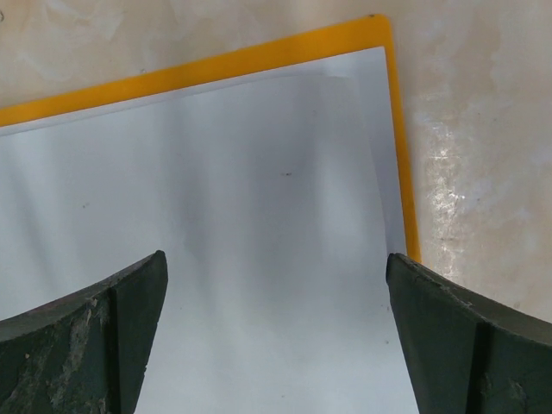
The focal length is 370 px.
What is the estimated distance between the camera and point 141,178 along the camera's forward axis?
163 mm

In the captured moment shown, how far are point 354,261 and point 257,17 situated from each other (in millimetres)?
104

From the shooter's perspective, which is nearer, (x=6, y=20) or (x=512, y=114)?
(x=512, y=114)

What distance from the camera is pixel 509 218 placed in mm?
143

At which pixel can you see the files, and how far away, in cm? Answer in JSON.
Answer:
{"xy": [205, 216], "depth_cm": 16.2}

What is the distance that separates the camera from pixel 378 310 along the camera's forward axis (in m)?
0.160

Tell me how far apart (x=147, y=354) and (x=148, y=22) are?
125 mm

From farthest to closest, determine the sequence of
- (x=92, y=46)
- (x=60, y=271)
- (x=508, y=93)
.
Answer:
(x=60, y=271)
(x=92, y=46)
(x=508, y=93)

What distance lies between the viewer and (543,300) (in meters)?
0.148

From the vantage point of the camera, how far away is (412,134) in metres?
0.142

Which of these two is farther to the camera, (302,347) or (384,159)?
(302,347)

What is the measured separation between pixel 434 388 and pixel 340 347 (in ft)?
0.220

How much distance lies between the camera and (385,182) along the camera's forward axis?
14.7 centimetres

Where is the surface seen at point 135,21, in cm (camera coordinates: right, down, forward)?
(-5.6, -7.4, 14.9)

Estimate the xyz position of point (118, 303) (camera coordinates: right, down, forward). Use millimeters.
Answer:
(-44, 27, 104)

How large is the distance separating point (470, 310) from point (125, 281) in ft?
0.308

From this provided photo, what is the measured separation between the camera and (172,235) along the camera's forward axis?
0.547 feet

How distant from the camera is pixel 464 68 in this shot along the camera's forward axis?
13.4cm
